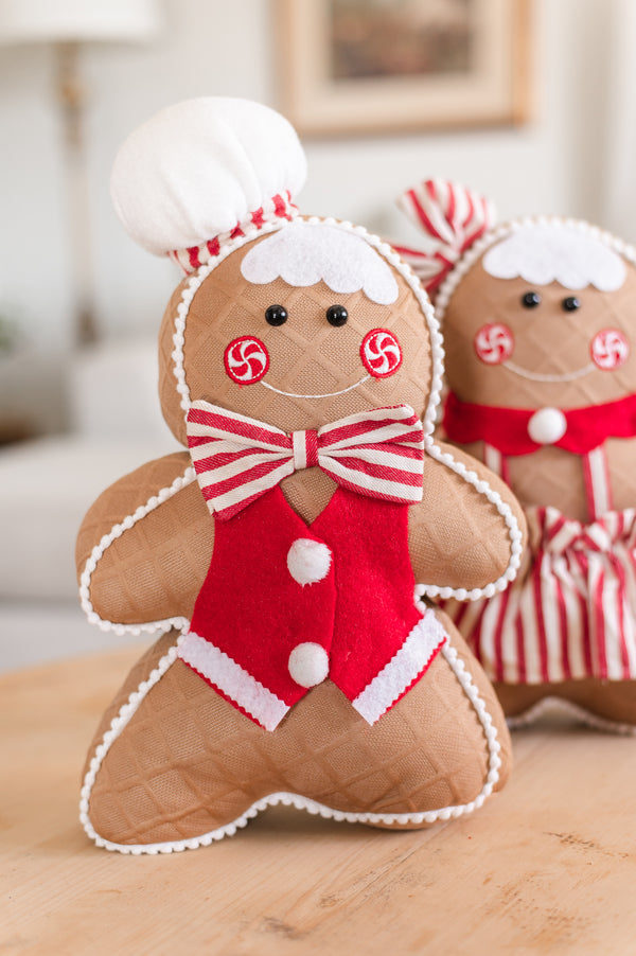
the quilted tan fabric body near 175,553 width (centimeters):
19.3
the gingerbread man plush near 284,517 width (centimeters):
20.4
object length the red and white striped bow near 281,454 (centimeters):
10.8
breadth of the white chef hat (centimeters):
9.2
distance camera to the white chef hat (centimeters):
74.0
dist the white chef hat near 206,177 to the quilted tan fabric body near 175,553 (centimeters):
17.6
